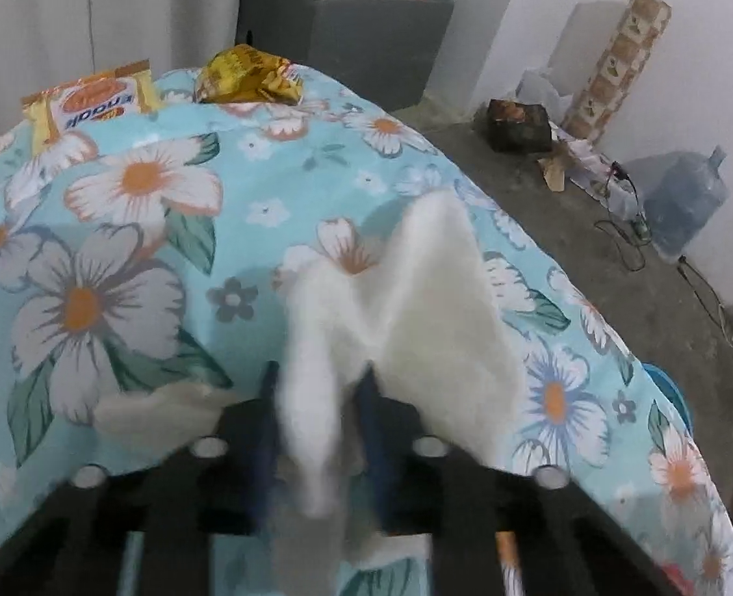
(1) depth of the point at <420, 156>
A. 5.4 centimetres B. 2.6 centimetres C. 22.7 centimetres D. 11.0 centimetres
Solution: C
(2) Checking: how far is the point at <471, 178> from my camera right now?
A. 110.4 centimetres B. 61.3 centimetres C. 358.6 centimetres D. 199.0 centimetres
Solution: A
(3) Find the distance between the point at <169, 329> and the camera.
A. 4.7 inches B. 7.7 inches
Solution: A
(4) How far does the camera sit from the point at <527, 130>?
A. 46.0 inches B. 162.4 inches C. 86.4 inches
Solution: A
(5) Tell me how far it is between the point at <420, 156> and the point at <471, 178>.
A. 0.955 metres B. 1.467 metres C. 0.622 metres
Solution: A
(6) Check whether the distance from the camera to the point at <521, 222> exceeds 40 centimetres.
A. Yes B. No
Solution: A
